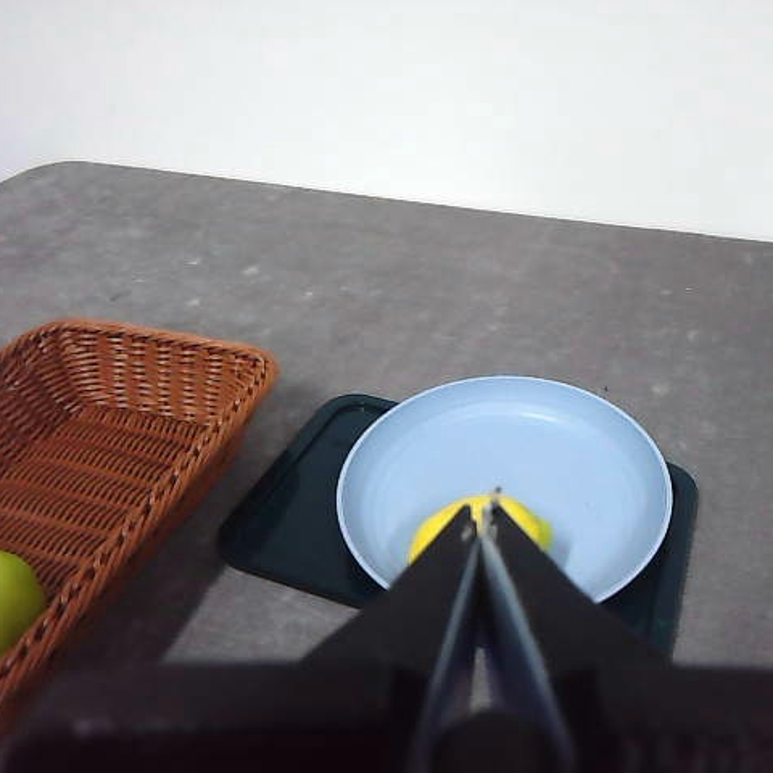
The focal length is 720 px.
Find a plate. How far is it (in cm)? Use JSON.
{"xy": [548, 442], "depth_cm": 48.4}
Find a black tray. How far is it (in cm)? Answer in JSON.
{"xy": [282, 538], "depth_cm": 43.5}
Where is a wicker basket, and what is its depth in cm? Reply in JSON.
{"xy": [97, 427], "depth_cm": 51.1}
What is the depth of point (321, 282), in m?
0.685
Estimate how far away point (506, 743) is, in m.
0.080
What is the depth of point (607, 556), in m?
0.414
